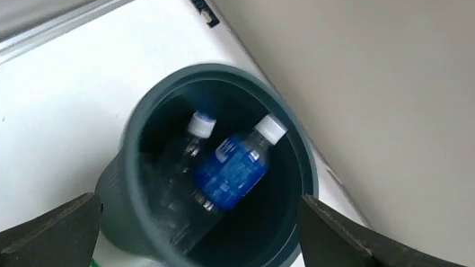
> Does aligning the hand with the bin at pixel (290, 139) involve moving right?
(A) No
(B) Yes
(B) Yes
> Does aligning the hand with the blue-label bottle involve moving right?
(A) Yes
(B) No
(A) Yes
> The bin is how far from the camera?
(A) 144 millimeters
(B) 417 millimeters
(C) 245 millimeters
(B) 417 millimeters
